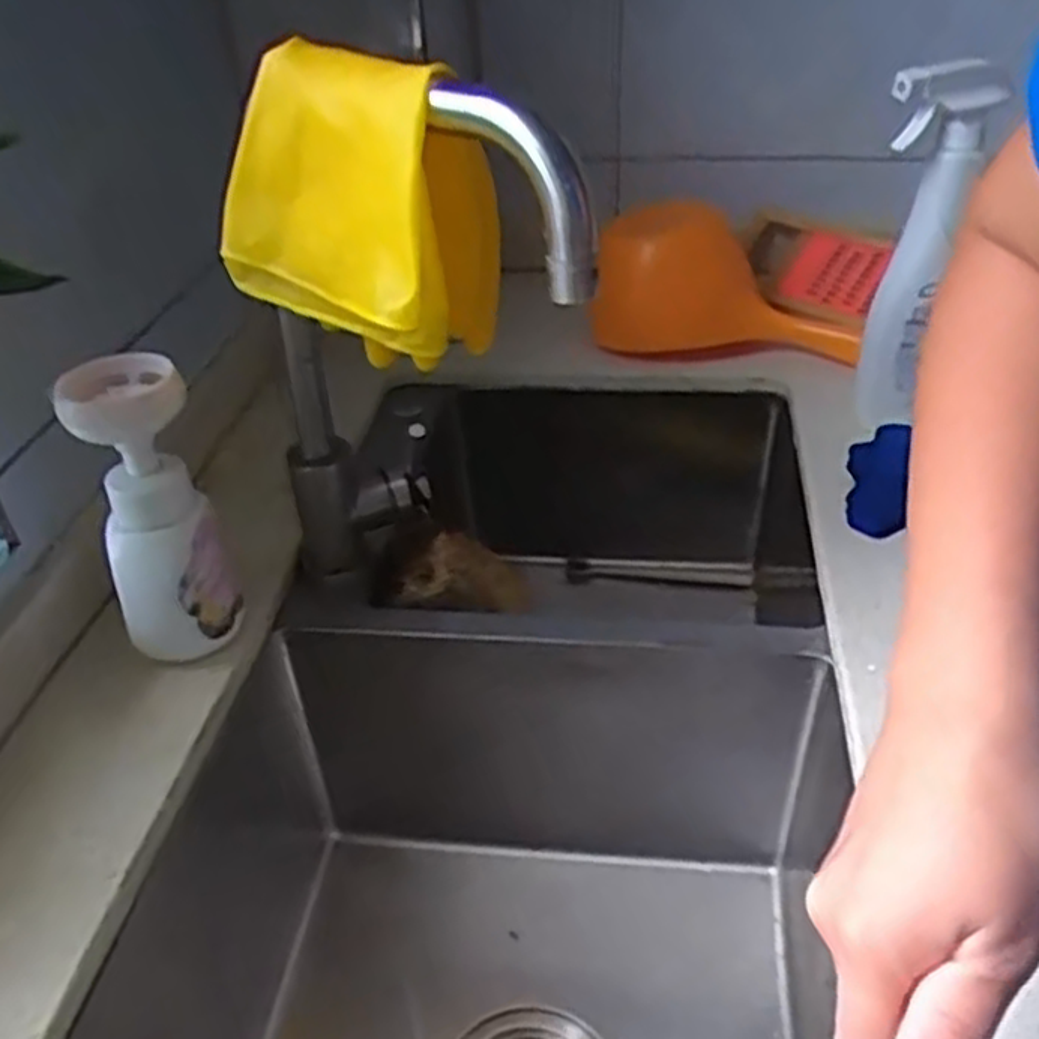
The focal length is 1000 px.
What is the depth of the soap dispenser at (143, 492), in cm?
57.5
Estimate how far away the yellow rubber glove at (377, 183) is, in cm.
49.3
